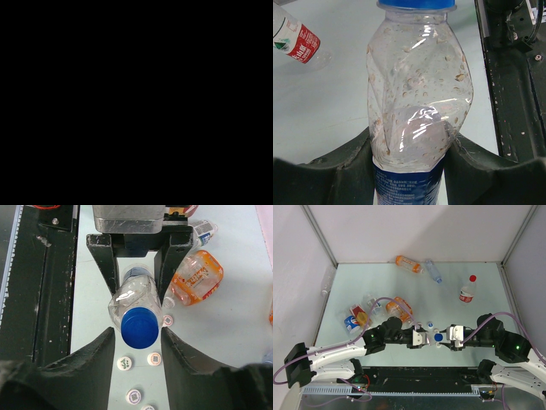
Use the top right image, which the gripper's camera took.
Between the point at (455, 119) and the point at (336, 63), the nearer to the camera turns out to be the point at (455, 119).
A string stretched from the point at (455, 119) to the point at (434, 196) would measure 5 cm.
The camera is separated from the point at (434, 196) by 11 cm.
Out of the point at (499, 41) and the point at (391, 163), the one further from the camera is the point at (499, 41).
The camera depth at the point at (410, 186) is 9 cm.
As the crow flies, the point at (499, 41) to the point at (391, 163) is 32 cm.
